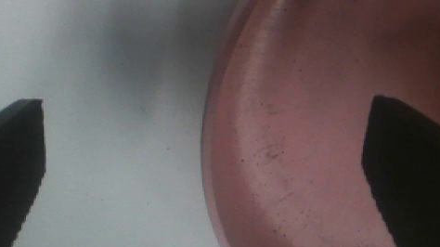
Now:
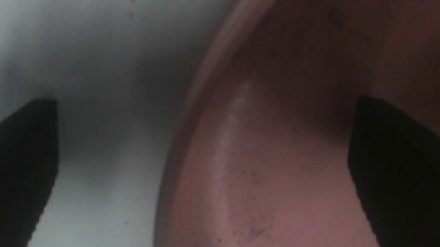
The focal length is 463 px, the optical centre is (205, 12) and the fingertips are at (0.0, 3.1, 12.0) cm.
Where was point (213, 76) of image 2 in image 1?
[241, 25]
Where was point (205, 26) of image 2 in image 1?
out of view
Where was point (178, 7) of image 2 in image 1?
out of view
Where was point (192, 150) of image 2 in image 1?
[224, 82]
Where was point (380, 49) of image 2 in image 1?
[368, 8]
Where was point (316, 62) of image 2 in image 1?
[319, 17]
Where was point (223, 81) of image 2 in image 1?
[248, 29]
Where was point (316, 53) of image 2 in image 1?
[318, 9]
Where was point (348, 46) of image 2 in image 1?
[343, 5]
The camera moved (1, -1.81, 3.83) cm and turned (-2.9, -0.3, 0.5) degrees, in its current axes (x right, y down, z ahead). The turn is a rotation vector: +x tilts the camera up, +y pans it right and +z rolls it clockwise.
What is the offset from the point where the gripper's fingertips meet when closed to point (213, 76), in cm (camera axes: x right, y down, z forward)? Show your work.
Match in image 1: (241, 25)
Lens distortion: small
Corrected for the turn = (241, 25) rotated by (2.9, 0.3, -0.5) degrees = (243, 1)
Shift in y = 1 - 76 = -75 px
Pixels from centre = 1 - 12 = -11 px
Depth = (focal length * move down - pixels from centre * move ahead) / shift = (463 * (-1.81) - (-11) * 3.83) / (-75) = (-838.03 - (-42.13)) / (-75) = -795.9 / (-75) = 10.6 cm
Right of the camera = (x - centre x) * depth / focal length = (213 - 205) * 10.6 / 463 = 0.2 cm
Down from the camera = (y - centre y) * depth / focal length = (76 - 12) * 10.6 / 463 = 1.5 cm
From the fingertips = (right, down, depth) - fingertips = (0.2, 1.5, 10.6) - (0.0, 3.1, 12.0) = (0.2, -1.6, -1.4) cm
Is that point where the fingertips would close? no
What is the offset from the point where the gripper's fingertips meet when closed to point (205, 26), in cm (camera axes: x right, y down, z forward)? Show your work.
Match in image 1: out of view, so can't triangulate
Depth by eye ~ 11.0 cm
Right of the camera = (x - centre x) * depth / focal length = (205 - 205) * 11.0 / 463 = 0.0 cm
Down from the camera = (y - centre y) * depth / focal length = (26 - 12) * 11.0 / 463 = 0.3 cm
From the fingertips = (right, down, depth) - fingertips = (0.0, 0.3, 11.0) - (0.0, 3.1, 12.0) = (0.0, -2.8, -1.0) cm
Is that point where the fingertips would close? no
